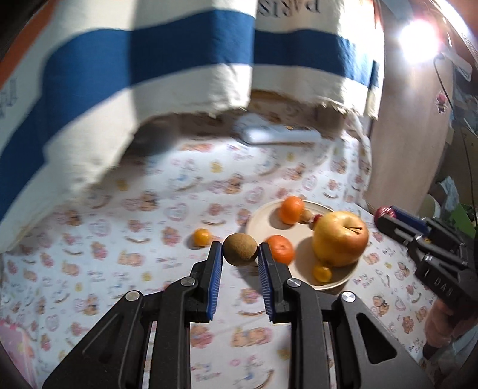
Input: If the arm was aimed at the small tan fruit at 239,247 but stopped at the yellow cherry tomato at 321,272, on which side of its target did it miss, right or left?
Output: Right
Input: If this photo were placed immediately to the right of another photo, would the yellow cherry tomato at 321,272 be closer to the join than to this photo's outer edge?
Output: No
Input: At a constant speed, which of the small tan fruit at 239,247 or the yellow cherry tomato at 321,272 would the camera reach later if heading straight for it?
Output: The yellow cherry tomato
